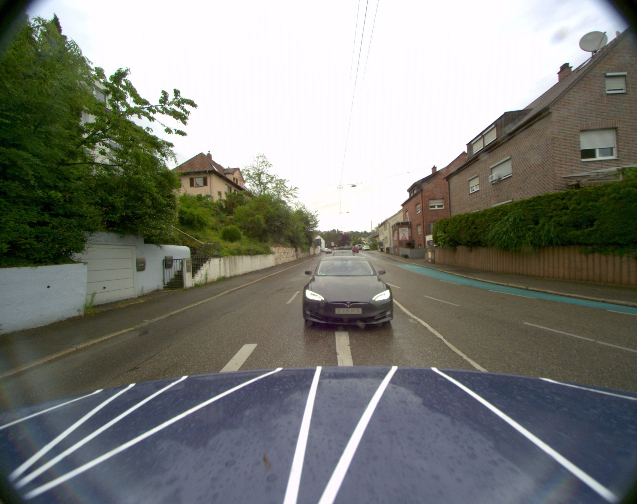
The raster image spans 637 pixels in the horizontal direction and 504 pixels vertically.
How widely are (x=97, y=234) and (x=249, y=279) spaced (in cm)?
854

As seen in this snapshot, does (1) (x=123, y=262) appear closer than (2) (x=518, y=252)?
Yes

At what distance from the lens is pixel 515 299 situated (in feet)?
25.4

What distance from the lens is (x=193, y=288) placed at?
441 inches

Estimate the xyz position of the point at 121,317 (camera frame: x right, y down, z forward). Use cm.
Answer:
(-595, 187, 670)

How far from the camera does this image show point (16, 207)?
490 cm

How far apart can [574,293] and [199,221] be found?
19170 millimetres

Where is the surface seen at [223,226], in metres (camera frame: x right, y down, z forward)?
(-9.04, -2.63, 21.02)

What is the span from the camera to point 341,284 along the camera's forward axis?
17.7ft

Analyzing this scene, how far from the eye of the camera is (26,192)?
5236 millimetres

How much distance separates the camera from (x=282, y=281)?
13.4 meters

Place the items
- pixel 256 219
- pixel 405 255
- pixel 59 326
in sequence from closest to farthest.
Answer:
pixel 59 326
pixel 256 219
pixel 405 255

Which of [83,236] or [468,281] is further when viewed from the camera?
[468,281]

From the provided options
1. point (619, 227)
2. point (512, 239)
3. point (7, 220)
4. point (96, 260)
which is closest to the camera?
point (7, 220)

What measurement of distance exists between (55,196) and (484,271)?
1924 centimetres

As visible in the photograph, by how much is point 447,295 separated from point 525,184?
11.2 meters

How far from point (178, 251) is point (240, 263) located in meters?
4.87

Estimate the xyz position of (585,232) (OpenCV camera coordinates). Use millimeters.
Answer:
(10965, -897, 9222)

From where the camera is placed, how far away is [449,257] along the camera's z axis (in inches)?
712

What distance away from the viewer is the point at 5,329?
484 centimetres

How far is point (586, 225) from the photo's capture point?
9.24 meters

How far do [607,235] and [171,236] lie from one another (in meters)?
18.0
